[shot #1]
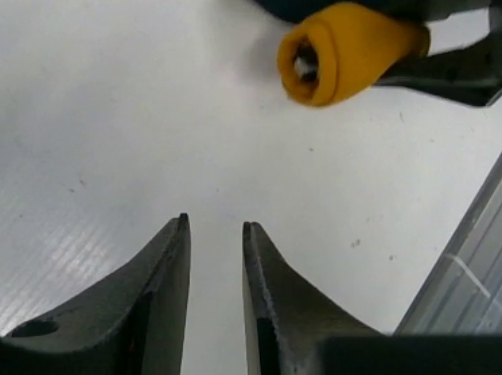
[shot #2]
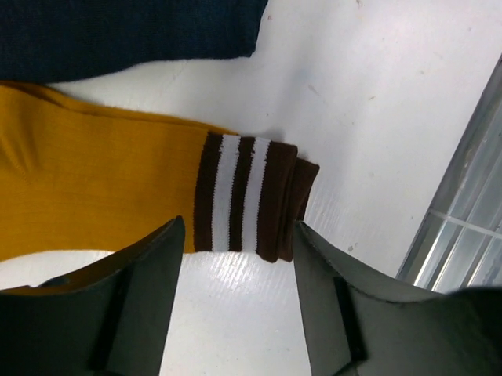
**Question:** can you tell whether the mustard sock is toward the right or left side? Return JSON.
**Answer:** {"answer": "left"}

